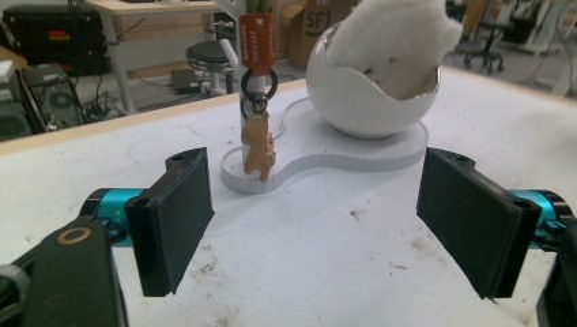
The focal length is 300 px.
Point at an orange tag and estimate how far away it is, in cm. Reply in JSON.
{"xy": [257, 42], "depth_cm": 19.8}
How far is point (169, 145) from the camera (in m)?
0.306
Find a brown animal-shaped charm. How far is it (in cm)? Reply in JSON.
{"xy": [257, 136], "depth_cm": 23.2}
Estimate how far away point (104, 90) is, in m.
1.939
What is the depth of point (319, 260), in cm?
19.5
